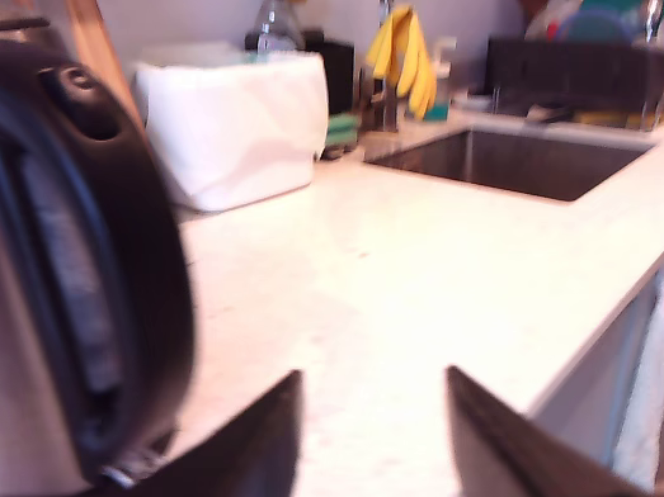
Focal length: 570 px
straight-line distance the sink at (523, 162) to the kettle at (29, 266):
46.9 inches
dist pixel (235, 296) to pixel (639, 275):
15.2 inches
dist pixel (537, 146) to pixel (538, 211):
22.1 inches
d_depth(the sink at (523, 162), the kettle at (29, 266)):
41.2 inches
